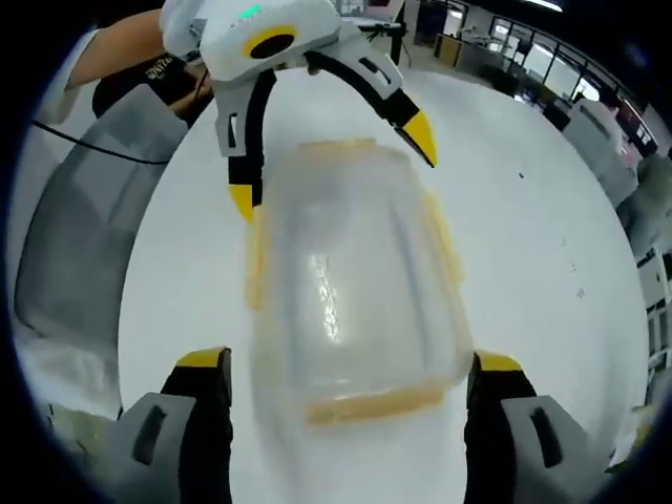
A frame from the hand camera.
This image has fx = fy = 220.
(1) How far into the scene is the spot at (357, 137), counting from the camera? Round it.
Solution: ~27 centimetres
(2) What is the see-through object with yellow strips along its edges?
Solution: A clear plastic container
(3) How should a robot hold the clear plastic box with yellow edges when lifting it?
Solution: Grip opposite sides gently and keep it level
(4) What's the straight distance from the spot at (190, 243) over to the spot at (330, 267)? Round it.
Solution: ~16 centimetres
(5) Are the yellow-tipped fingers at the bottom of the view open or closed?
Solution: They are spread wide open.
(6) which one closer to camera, the container at pixel (352, 284) or the spot at (335, 139)?
Solution: The container at pixel (352, 284)
